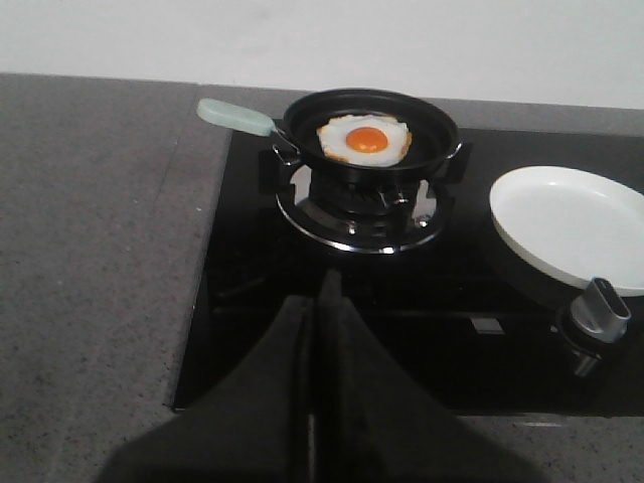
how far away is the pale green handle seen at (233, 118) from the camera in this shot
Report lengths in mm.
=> about 407 millimetres
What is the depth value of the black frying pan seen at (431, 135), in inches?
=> about 19.5 inches
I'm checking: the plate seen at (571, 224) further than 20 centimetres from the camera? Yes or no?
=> yes
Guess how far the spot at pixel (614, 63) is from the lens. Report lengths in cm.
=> about 73.0 centimetres
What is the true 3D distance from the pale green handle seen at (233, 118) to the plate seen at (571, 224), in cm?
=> about 34.8 centimetres
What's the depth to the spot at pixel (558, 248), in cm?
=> about 46.7 centimetres
